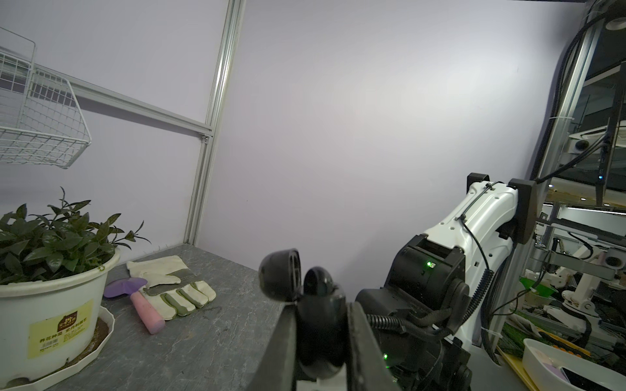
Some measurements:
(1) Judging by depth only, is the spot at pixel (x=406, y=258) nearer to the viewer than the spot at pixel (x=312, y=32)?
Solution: yep
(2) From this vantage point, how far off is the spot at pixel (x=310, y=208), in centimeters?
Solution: 75.1
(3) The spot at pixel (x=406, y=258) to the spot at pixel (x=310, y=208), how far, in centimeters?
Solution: 50.7
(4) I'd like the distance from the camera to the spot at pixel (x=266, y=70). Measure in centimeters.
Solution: 77.7
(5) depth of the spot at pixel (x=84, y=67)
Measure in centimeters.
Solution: 44.3
